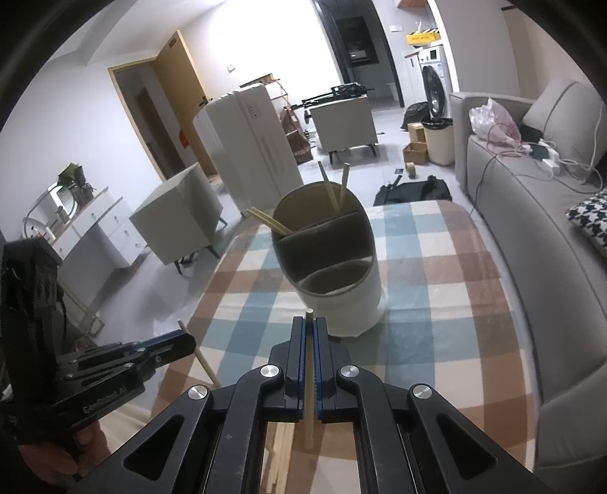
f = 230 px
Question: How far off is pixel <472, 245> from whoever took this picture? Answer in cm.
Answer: around 34.4 cm

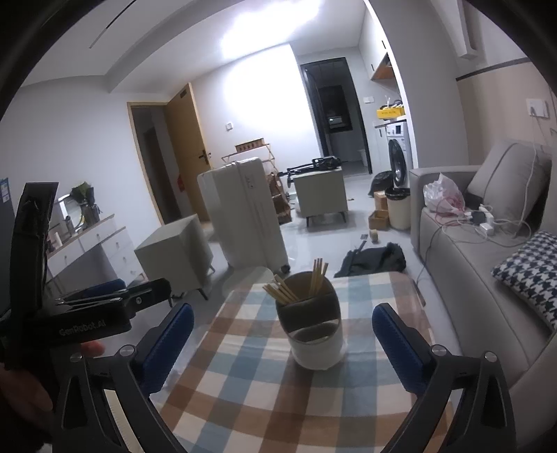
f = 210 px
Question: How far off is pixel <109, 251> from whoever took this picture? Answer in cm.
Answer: around 139.5 cm

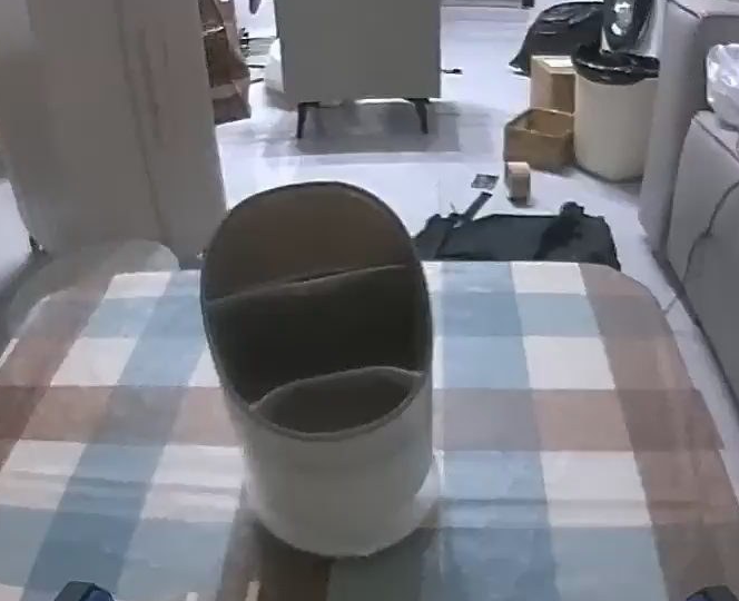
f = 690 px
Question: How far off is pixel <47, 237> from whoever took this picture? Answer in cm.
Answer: around 126.1 cm

